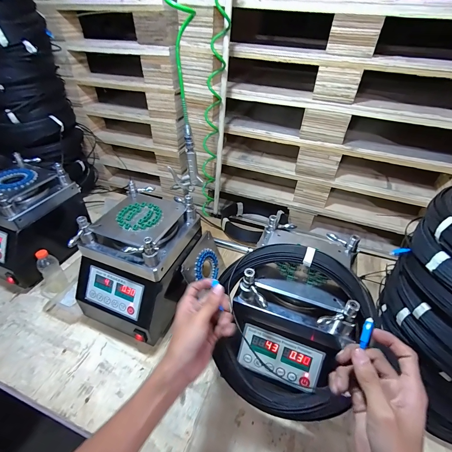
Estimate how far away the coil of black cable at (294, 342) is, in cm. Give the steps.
Endpoints: (294, 244), (294, 421)
True size ≈ 31.7 cm
Size in pixels = 421 − 244 = 177 px
Focal length ≈ 260 px
Depth = focal length × true size / size in pixels = 260 × 31.7 / 177 = 46.6 cm
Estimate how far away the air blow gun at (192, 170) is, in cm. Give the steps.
Endpoints: (186, 124), (201, 187)
True size ≈ 17.1 cm
Size in pixels = √((201 − 186)² + (187 − 124)²) = 65 px
Depth = focal length × true size / size in pixels = 260 × 17.1 / 65 = 68.4 cm
